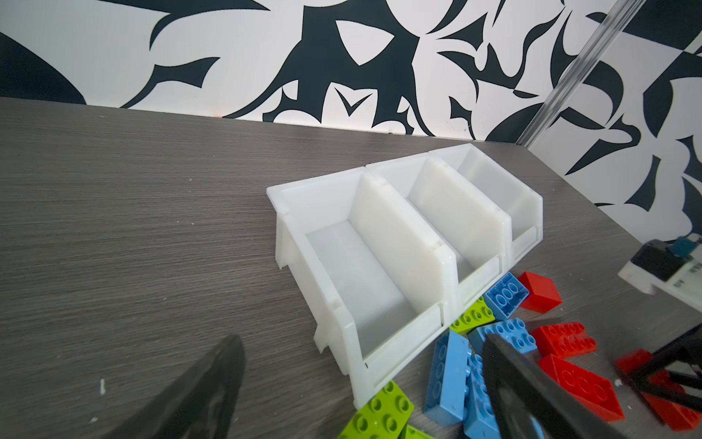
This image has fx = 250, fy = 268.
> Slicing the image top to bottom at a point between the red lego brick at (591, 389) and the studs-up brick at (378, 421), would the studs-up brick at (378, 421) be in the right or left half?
Left.
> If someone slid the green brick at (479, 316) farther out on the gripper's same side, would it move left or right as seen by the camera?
Right.
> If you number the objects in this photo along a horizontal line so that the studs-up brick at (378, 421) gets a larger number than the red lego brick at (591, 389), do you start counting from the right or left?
Right.
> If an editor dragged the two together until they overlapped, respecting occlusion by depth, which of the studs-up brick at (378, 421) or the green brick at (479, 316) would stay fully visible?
The studs-up brick.
